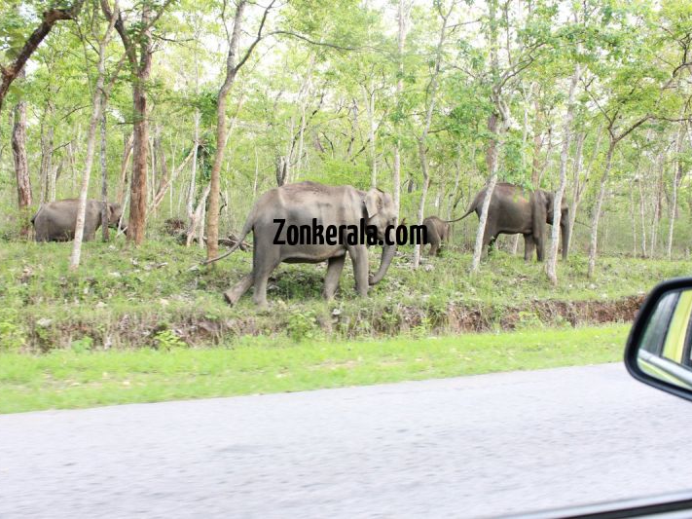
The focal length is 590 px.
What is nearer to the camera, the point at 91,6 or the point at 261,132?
the point at 91,6

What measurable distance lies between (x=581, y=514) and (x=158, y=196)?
75.1 feet

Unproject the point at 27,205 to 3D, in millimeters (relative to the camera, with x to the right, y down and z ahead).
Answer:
(-10619, -1785, 19770)

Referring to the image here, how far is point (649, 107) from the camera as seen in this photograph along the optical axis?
56.9 ft

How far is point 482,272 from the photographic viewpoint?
56.2 feet

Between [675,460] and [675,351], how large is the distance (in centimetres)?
114

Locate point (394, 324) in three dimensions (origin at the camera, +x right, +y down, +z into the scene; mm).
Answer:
(1022, 1369, 12358)

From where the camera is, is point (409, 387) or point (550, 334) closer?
point (409, 387)

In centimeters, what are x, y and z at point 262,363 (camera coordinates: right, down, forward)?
(-106, 132, 746)

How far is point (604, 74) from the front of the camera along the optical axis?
49.0 ft

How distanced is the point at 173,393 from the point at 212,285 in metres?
8.40

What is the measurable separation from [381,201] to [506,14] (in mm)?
6152

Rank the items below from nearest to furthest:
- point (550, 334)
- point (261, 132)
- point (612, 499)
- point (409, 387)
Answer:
1. point (612, 499)
2. point (409, 387)
3. point (550, 334)
4. point (261, 132)

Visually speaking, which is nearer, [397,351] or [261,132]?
[397,351]

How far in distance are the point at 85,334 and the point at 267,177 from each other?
34.6 m

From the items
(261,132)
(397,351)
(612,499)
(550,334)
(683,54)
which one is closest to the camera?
(612,499)

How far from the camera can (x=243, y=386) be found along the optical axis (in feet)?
20.2

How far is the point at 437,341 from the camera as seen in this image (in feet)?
31.8

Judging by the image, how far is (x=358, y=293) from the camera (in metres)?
13.7

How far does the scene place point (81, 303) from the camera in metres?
11.8

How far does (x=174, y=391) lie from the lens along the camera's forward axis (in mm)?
5812

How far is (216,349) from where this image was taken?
952cm

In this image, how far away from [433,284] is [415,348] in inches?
268
